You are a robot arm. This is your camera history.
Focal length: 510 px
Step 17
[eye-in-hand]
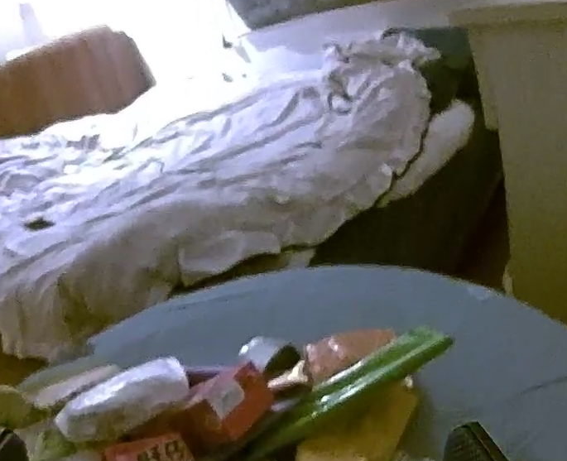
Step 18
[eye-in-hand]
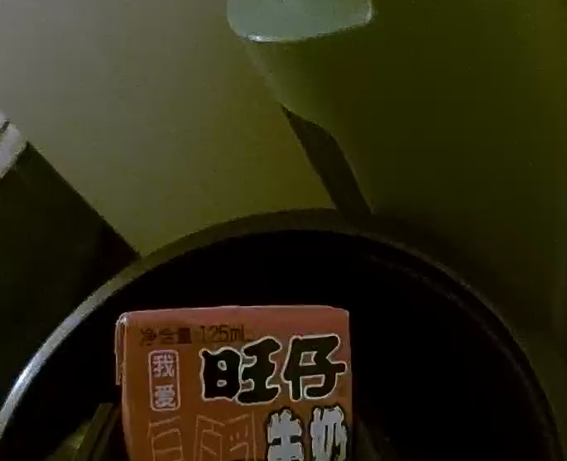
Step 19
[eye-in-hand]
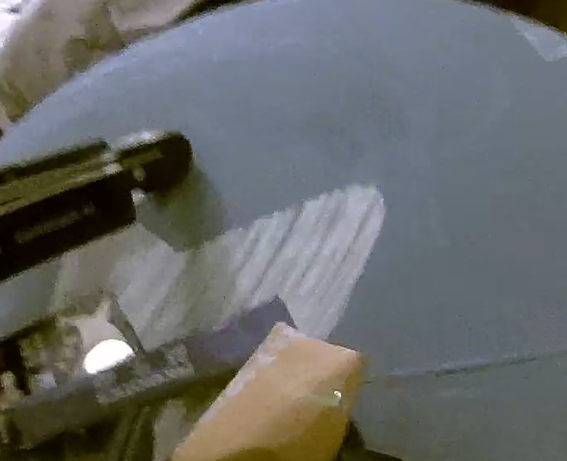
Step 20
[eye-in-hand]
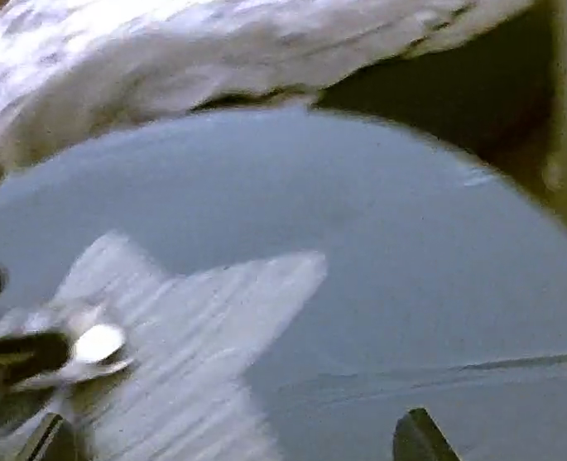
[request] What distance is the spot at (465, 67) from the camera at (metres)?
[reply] 0.87
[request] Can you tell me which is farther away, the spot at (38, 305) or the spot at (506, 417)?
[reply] spot at (38, 305)
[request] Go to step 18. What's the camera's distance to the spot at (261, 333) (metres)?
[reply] 0.11
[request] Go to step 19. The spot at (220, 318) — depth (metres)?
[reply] 0.18
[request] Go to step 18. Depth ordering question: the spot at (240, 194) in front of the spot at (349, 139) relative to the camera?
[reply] No.
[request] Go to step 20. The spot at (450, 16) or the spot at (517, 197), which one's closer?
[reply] spot at (517, 197)
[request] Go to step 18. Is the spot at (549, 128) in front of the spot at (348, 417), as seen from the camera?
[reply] No.
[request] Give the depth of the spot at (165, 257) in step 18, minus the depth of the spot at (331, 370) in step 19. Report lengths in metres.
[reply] 0.15
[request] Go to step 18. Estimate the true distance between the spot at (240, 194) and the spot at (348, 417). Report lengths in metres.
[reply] 0.46
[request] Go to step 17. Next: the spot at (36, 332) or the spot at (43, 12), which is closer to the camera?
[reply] spot at (36, 332)
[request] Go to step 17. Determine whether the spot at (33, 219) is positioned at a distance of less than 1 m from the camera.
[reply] No.
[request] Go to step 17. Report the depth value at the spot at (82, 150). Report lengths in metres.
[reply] 2.21
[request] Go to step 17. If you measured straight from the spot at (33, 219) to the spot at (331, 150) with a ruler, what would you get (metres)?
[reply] 1.04
